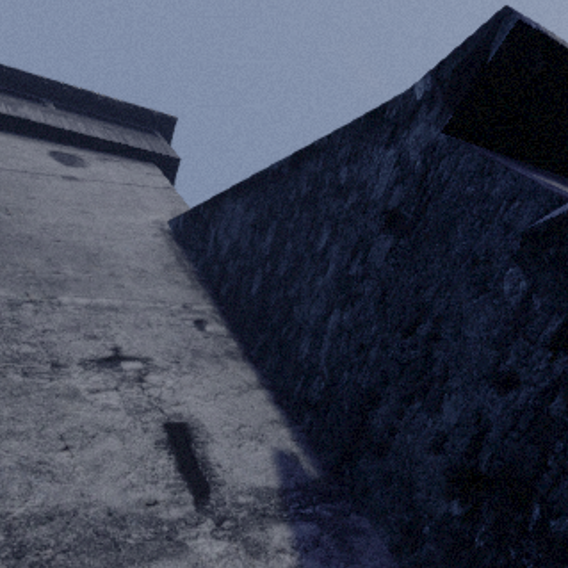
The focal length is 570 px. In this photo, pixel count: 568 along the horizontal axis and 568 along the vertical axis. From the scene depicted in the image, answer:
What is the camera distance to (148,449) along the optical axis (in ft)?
12.3

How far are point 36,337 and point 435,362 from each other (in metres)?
3.00

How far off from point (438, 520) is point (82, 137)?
8042 mm

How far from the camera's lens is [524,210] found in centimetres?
295

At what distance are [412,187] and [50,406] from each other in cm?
277

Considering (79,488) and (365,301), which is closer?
(79,488)

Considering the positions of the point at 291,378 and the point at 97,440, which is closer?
the point at 97,440

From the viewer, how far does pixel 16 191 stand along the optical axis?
685 centimetres

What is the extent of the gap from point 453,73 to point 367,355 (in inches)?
72.9

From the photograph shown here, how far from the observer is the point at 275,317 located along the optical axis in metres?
5.04

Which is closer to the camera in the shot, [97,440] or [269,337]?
[97,440]

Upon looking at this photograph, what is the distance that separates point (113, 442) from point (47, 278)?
7.15 feet

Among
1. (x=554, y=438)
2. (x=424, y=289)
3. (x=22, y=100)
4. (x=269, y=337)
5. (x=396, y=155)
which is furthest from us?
(x=22, y=100)

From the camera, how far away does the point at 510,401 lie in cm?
290

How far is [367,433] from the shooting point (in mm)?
3841

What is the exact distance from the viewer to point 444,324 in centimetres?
334

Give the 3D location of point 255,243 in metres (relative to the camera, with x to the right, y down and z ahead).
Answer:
(-0.25, -0.36, 5.45)

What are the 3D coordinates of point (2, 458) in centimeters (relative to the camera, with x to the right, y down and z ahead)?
(-161, 102, 331)

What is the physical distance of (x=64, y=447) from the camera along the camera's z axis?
3.53 meters

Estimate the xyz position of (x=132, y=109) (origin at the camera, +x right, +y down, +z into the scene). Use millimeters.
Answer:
(-2682, -3085, 10809)

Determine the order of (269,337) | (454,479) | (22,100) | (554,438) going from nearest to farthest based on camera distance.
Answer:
(554,438) < (454,479) < (269,337) < (22,100)

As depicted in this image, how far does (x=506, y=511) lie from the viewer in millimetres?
2844

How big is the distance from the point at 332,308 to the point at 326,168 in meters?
1.11
